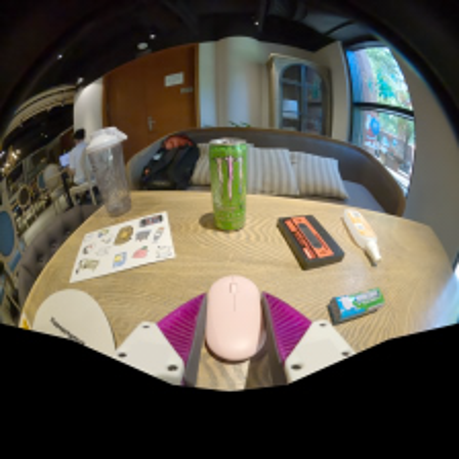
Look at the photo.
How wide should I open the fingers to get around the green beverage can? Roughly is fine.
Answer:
50mm.
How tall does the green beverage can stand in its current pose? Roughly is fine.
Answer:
149mm.
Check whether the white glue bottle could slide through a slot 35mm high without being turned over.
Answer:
Yes.
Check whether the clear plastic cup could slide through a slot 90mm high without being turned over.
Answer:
No.
